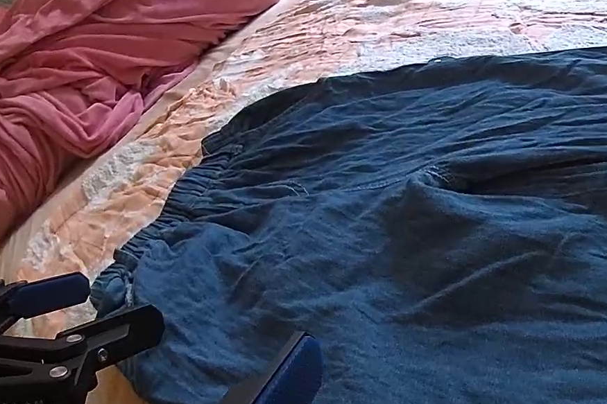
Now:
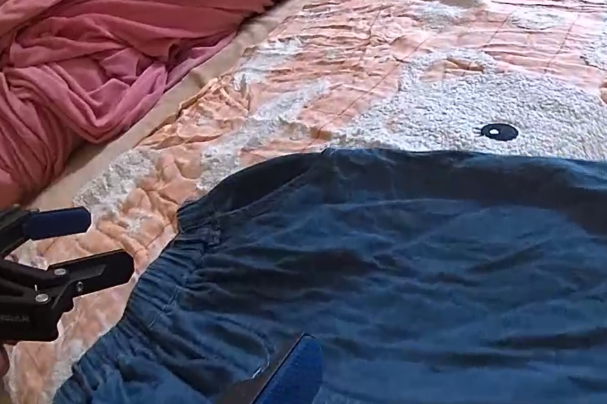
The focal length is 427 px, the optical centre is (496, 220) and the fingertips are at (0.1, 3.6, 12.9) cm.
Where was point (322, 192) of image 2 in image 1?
[321, 104]
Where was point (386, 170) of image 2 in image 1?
[367, 82]
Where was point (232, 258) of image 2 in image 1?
[258, 151]
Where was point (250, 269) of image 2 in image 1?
[276, 151]
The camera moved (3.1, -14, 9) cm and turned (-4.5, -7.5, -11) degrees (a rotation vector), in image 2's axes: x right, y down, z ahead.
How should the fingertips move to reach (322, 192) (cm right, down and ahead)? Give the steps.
Match in image 1: (321, 104)
Lens distortion: too large to triangulate
Estimated depth ~ 27.2 cm
Right of the camera ~ -11.8 cm
Down from the camera ~ -1.9 cm
From the fingertips = (right, down, depth) - fingertips = (-11.8, -1.9, 27.2) - (0.1, 3.6, 12.9) = (-11.9, -5.5, 14.3) cm
If I closed now, would that point be between the fingertips? no
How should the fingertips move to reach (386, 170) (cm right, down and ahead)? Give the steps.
Match in image 1: (367, 82)
Lens distortion: too large to triangulate
Estimated depth ~ 27.9 cm
Right of the camera ~ -7.4 cm
Down from the camera ~ -3.4 cm
From the fingertips = (right, down, depth) - fingertips = (-7.4, -3.4, 27.9) - (0.1, 3.6, 12.9) = (-7.5, -7.0, 15.0) cm
If I closed now, would that point be between the fingertips? no
